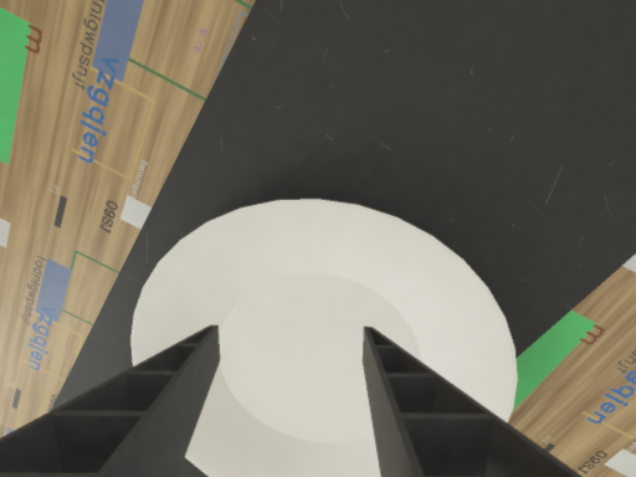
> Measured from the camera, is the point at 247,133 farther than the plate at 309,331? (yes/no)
no
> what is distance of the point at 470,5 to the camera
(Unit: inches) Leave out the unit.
6.4
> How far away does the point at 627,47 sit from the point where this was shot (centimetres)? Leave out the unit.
16.1
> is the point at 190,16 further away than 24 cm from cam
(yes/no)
no
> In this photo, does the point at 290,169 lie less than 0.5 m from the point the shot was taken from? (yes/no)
yes
